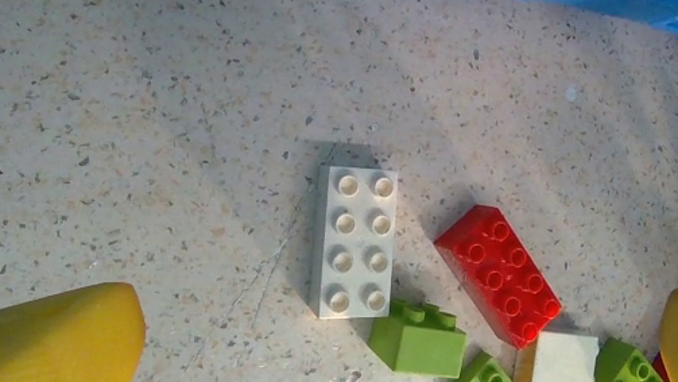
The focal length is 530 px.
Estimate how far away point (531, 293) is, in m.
0.252
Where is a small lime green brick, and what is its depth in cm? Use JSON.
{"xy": [417, 339], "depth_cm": 21.8}
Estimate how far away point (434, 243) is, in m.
0.257
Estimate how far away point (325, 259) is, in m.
0.218
